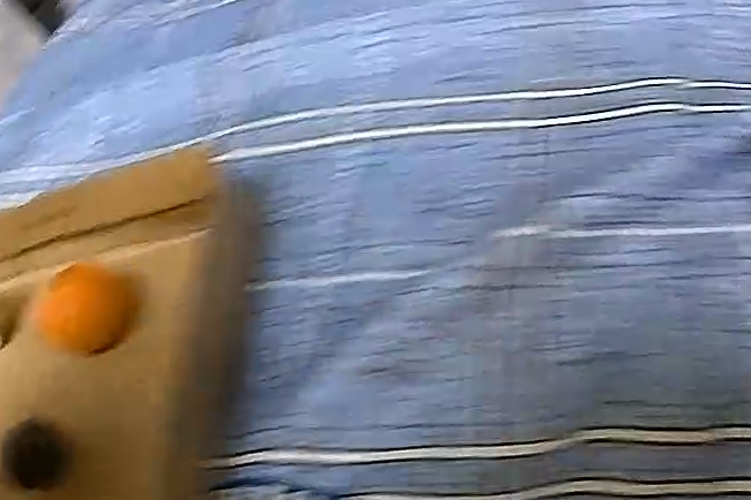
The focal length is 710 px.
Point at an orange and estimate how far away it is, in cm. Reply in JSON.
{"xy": [88, 303], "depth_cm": 25.6}
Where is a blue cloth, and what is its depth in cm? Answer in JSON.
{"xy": [537, 297], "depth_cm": 20.8}
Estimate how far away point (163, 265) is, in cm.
28.2
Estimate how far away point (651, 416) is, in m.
0.177
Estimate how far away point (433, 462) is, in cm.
19.7
